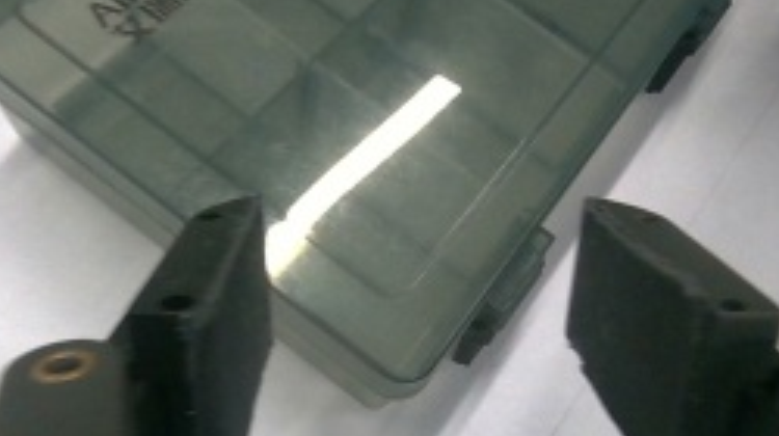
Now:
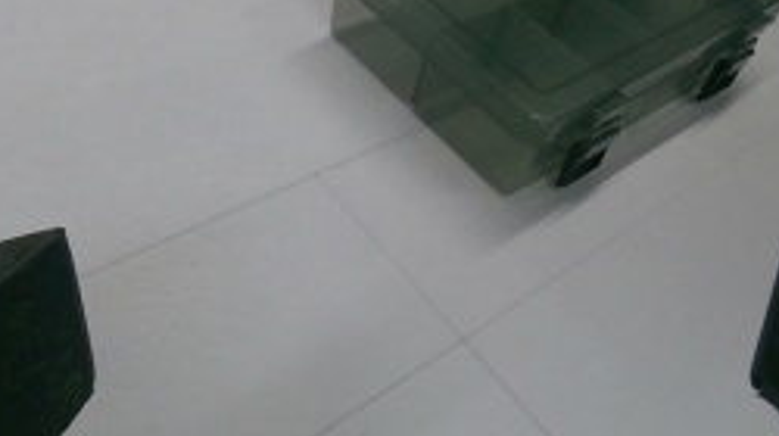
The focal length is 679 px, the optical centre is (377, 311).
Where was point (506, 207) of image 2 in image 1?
[381, 425]
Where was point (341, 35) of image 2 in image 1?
[36, 141]
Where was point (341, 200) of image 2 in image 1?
out of view
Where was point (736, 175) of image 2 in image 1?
[723, 221]
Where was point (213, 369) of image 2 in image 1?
out of view
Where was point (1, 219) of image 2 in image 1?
out of view
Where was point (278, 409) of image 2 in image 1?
out of view
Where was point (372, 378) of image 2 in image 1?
out of view
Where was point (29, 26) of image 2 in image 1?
out of view
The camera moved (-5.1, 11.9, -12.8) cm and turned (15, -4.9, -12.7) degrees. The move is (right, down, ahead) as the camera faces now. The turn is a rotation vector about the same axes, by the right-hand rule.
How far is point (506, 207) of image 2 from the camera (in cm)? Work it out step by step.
Same point in image 1: (381, 425)
Lens distortion: small
Without the rotation = (381, 425) rotated by (-15, 4.9, 12.7) degrees = (394, 625)
Shift in y = 625 - 207 = 418 px
Pixels from centre = 625 - 311 = 314 px
Depth = (focal length * move down - pixels from centre * move ahead) / shift = (679 * 11.9 - 314 * (-12.8)) / 418 = (8080.1 - (-4019.2)) / 418 = 12099.3 / 418 = 28.9 cm
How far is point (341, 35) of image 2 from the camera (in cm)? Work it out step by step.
Same point in image 1: (36, 141)
Lens distortion: small
Without the rotation = (36, 141) rotated by (-15, 4.9, 12.7) degrees = (141, 265)
Shift in y = 265 - 35 = 230 px
Pixels from centre = 265 - 311 = -46 px
Depth = (focal length * move down - pixels from centre * move ahead) / shift = (679 * 11.9 - (-46) * (-12.8)) / 230 = (8080.1 - 588.8) / 230 = 7491.3 / 230 = 32.6 cm
